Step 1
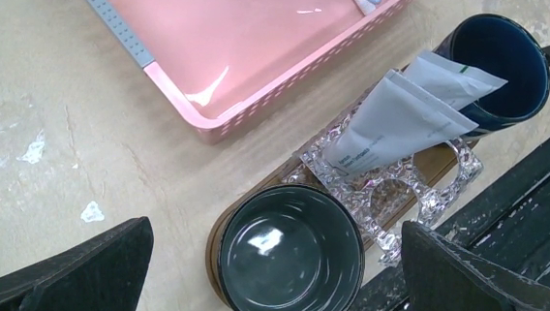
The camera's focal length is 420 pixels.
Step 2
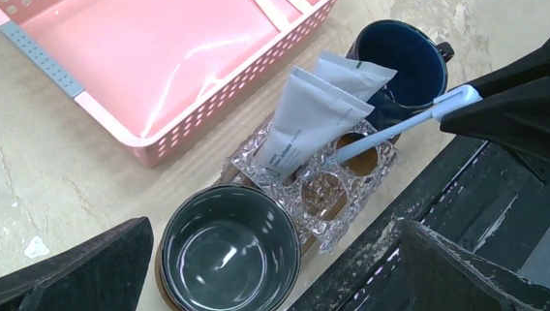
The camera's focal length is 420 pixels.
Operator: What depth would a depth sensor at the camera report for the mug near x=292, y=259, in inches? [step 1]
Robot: 12.9in
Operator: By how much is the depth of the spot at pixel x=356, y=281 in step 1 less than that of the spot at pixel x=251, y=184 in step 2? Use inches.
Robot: 2.1in
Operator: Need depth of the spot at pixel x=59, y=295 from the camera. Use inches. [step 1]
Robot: 3.6in
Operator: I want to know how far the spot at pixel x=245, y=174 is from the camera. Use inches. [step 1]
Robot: 14.7in
